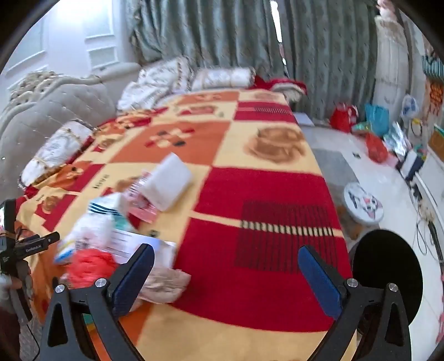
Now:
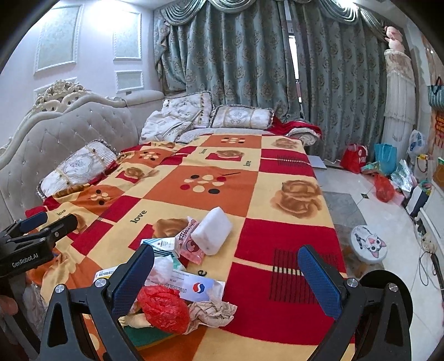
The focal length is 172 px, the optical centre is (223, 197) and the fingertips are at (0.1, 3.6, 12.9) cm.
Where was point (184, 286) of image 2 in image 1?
[128, 250]
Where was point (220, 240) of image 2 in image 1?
[174, 191]
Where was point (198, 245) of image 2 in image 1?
[148, 199]
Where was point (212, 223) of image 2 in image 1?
[164, 172]
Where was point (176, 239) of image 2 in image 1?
[122, 195]
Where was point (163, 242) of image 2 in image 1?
[109, 199]
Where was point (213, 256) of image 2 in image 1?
[168, 212]
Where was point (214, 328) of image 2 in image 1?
[159, 305]
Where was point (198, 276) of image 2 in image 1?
[145, 237]
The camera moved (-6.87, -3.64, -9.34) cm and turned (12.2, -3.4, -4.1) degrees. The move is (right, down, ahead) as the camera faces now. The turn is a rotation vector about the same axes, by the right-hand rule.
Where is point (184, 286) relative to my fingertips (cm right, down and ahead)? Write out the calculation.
In image 1: (128, 250)
Lens distortion: too large to triangulate
Depth: about 23.8 cm
Right of the camera: about -6.0 cm
Down from the camera: about 14.0 cm
From the fingertips = (right, down, depth) - fingertips = (-6.0, 14.0, 23.8) - (0.1, 3.6, 12.9) = (-6.1, 10.4, 10.9) cm
If I closed now, would that point be between the fingertips? no
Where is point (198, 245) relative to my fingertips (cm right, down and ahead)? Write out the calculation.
In image 1: (148, 199)
Lens distortion: too large to triangulate
Depth: about 31.6 cm
Right of the camera: about -4.7 cm
Down from the camera: about 9.1 cm
From the fingertips = (right, down, depth) - fingertips = (-4.7, 9.1, 31.6) - (0.1, 3.6, 12.9) = (-4.8, 5.5, 18.7) cm
If I closed now, would that point be between the fingertips? no
